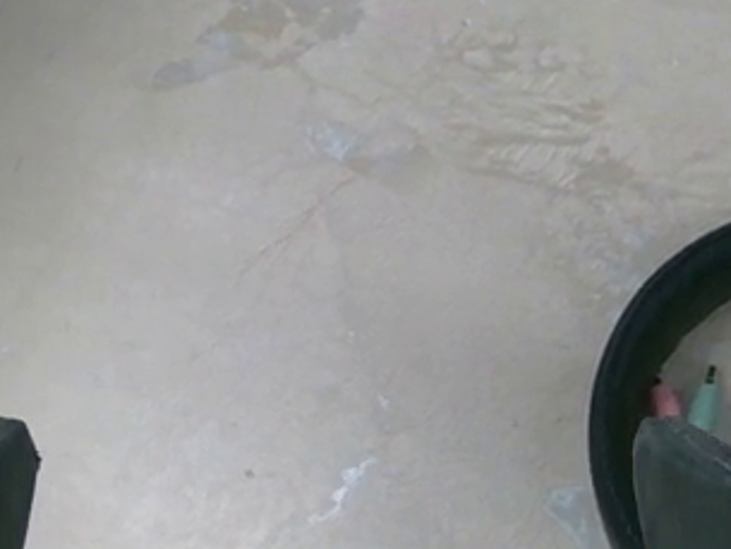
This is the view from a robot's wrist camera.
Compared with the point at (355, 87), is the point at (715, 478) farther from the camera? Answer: No
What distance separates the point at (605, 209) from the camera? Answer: 37.2 centimetres
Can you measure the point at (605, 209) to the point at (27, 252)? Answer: 22.6 centimetres
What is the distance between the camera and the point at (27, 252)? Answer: 41.8 centimetres
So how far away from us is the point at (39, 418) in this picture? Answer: 38.8 centimetres
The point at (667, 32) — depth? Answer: 39.5 centimetres
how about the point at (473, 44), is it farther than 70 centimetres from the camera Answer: No
